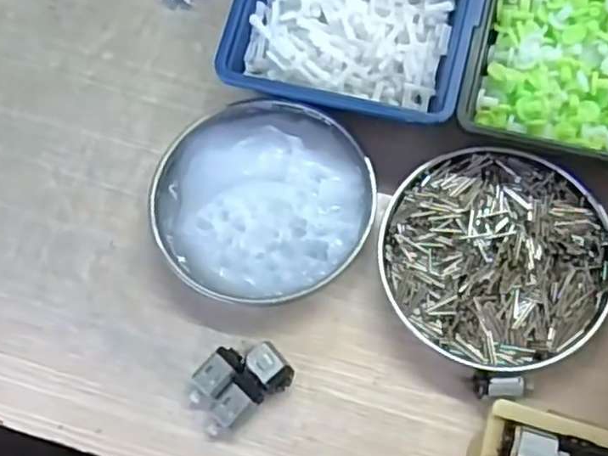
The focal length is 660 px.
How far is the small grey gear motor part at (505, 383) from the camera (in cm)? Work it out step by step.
Opposite edges: (471, 383), (531, 390)
Actual size ≈ 3.3 cm
Size in the image = √((531 − 471)² + (390 − 383)²) = 60 px
Depth = focal length × actual size ÷ size in the image = 660 × 3.3 ÷ 60 = 36.3 cm
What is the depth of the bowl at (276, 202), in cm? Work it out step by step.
Opposite edges: (148, 202), (376, 202)
Actual size ≈ 13.9 cm
Size in the image = 376 − 148 = 228 px
Depth = focal length × actual size ÷ size in the image = 660 × 13.9 ÷ 228 = 40.2 cm
